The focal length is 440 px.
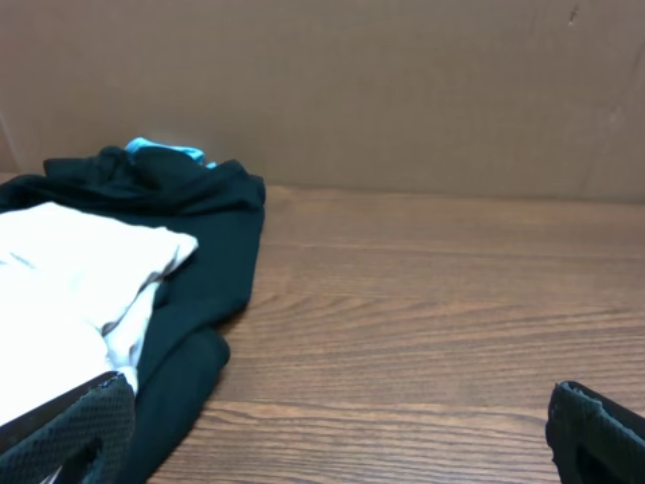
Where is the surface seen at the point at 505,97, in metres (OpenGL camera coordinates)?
(0.236, 0.186, -0.548)

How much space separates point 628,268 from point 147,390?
0.494m

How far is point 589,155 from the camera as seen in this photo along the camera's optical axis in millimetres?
588

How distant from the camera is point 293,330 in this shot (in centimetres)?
36.7

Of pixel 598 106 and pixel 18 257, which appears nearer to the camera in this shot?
pixel 18 257

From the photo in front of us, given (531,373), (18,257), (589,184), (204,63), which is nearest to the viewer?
(531,373)

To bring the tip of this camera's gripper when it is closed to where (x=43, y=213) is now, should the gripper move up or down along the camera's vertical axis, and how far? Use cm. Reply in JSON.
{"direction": "up", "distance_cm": 6.3}

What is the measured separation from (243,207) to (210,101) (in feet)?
0.543

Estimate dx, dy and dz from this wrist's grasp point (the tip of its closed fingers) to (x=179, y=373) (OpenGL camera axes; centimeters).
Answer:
(-9.6, -5.1, -19.1)

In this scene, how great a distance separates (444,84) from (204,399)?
45.6 cm

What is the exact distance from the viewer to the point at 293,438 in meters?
0.278

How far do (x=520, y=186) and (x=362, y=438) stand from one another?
1.563 ft

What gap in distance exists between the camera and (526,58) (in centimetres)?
52.1

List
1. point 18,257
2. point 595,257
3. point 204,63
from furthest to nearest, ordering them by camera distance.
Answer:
point 204,63 → point 595,257 → point 18,257

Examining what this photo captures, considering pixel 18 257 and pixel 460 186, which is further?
pixel 460 186

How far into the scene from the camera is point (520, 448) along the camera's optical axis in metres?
0.275

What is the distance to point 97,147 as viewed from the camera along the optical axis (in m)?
0.618

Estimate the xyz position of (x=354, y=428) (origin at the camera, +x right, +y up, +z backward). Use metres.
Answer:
(0.021, -0.123, -0.286)

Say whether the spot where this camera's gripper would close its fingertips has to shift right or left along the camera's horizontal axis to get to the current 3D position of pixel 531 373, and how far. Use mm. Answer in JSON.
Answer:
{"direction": "right", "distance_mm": 160}

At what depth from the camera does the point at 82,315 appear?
1.001 ft

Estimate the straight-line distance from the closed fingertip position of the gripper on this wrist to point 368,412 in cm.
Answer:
22.0

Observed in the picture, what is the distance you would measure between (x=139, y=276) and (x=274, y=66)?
0.322 metres

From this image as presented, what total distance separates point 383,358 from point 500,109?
1.270ft

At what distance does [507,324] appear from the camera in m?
0.380

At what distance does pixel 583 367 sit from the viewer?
337 millimetres

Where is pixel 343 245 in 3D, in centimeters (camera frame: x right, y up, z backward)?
(2.4, -0.4, -48.9)

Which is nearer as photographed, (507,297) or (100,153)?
(507,297)
